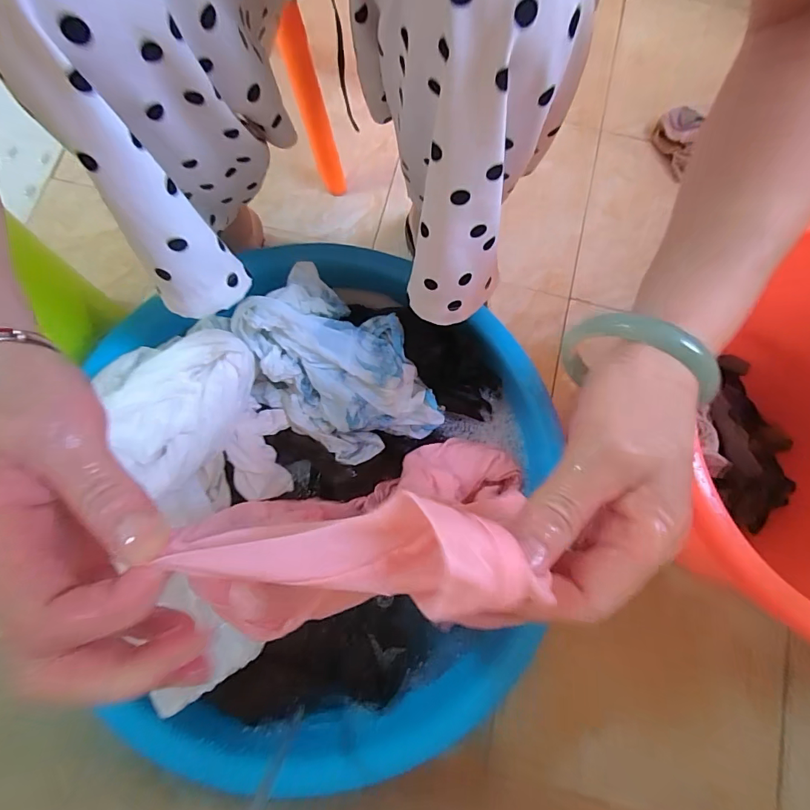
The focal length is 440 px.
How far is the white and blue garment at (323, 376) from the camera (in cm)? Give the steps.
Edge pixels: (289, 270), (378, 453)
Physical size ≈ 19.7 cm
Size in pixels = sqrt((378 - 289)^2 + (453 - 270)^2) = 203 px
Depth = focal length * physical size / size in pixels = 440 * 19.7 / 203 = 42.7 cm
